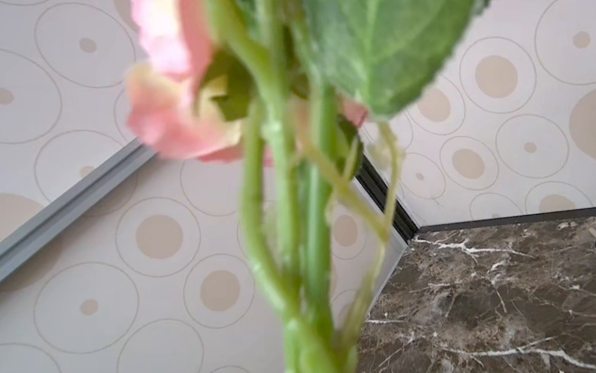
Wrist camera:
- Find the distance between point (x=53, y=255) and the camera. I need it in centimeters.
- About 54.6 cm.
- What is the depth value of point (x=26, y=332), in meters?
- Looks like 0.523 m.
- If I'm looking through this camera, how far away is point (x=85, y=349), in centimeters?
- Close to 54.5 cm.
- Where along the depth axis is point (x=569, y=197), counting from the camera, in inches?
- I'd estimate 19.8 in.
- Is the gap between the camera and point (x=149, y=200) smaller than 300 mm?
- No
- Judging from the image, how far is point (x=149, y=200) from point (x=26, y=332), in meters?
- Looks like 0.192 m.
